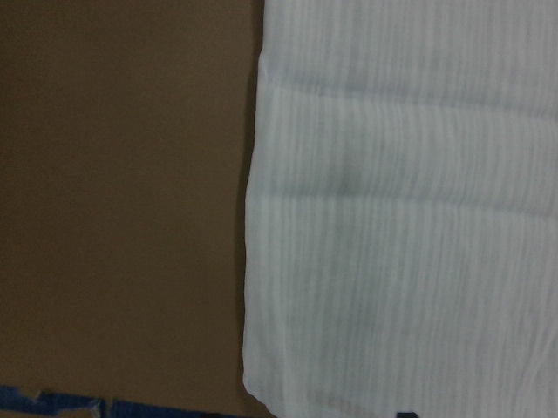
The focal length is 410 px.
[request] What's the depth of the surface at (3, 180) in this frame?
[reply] 158 millimetres
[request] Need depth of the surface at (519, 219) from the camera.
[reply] 169 millimetres
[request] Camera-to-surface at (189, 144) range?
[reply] 162 millimetres
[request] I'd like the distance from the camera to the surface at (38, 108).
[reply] 158 millimetres
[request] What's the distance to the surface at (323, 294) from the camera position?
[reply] 164 millimetres
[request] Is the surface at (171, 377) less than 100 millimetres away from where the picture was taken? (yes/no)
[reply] no
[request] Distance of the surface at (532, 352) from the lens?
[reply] 172 millimetres
